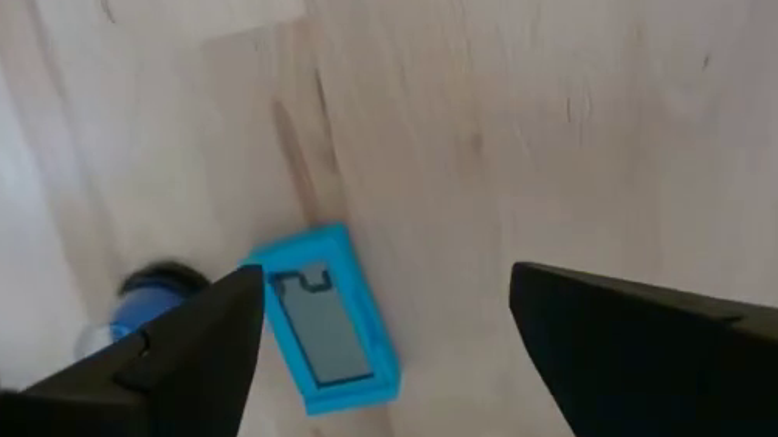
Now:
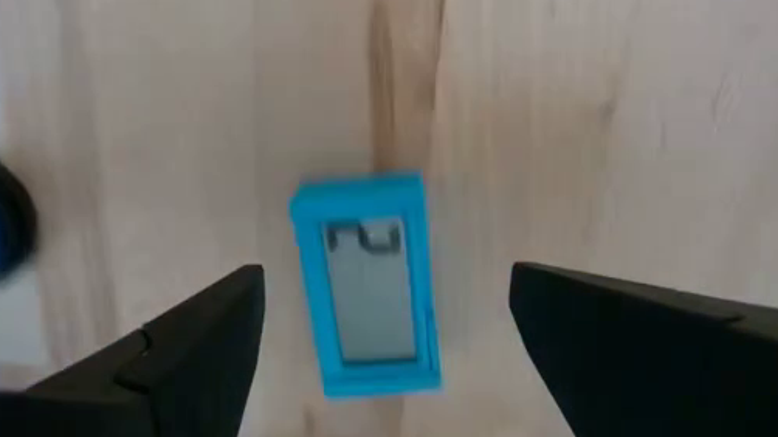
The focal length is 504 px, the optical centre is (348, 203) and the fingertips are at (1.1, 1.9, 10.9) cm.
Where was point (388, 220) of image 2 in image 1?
[317, 265]
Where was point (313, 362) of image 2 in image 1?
[292, 387]
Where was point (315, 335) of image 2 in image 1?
[289, 364]
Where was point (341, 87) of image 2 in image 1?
[265, 166]
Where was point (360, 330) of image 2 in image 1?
[323, 357]
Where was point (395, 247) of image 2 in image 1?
[329, 285]
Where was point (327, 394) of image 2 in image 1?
[309, 412]
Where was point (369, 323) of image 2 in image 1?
[329, 349]
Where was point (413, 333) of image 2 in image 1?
[364, 354]
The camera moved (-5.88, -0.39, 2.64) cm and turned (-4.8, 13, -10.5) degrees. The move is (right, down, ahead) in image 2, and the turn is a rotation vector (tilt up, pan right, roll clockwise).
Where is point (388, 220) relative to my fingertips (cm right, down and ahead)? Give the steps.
In image 1: (317, 265)
Lens distortion: small
With the camera's turn undone = (317, 265) rotated by (4.8, -13, 10.5) degrees = (192, 207)
Parallax in x = 192 − 388 = -196 px
Pixels from centre = 192 − 348 = -156 px
Depth = (focal length × move right − pixels from centre × move ahead) ÷ parallax = (504 × (-5.88) − (-156) × 2.64) ÷ (-196) = (-2963.52 − (-411.84)) ÷ (-196) = -2551.68 ÷ (-196) = 13.0 cm
Right of the camera = (x − centre x) × depth ÷ focal length = (388 − 348) × 13.0 ÷ 504 = 1.0 cm
Down from the camera = (y − centre y) × depth ÷ focal length = (220 − 203) × 13.0 ÷ 504 = 0.4 cm
Offset = (right, down, depth) − fingertips = (1.0, 0.4, 13.0) − (1.1, 1.9, 10.9) = (-0.1, -1.5, 2.1) cm
Is that point where the fingertips would close? no
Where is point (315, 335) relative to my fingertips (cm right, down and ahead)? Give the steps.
In image 1: (289, 364)
Lens distortion: small
With the camera's turn undone = (289, 364) rotated by (4.8, -13, 10.5) degrees = (145, 302)
Parallax in x = 145 − 315 = -170 px
Pixels from centre = 145 − 348 = -203 px
Depth = (focal length × move right − pixels from centre × move ahead) ÷ parallax = (504 × (-5.88) − (-203) × 2.64) ÷ (-170) = (-2963.52 − (-535.92)) ÷ (-170) = -2427.6 ÷ (-170) = 14.3 cm
Right of the camera = (x − centre x) × depth ÷ focal length = (315 − 348) × 14.3 ÷ 504 = -0.9 cm
Down from the camera = (y − centre y) × depth ÷ focal length = (335 − 203) × 14.3 ÷ 504 = 3.7 cm
Offset = (right, down, depth) − fingertips = (-0.9, 3.7, 14.3) − (1.1, 1.9, 10.9) = (-2.0, 1.8, 3.4) cm
Is that point where the fingertips would close? no
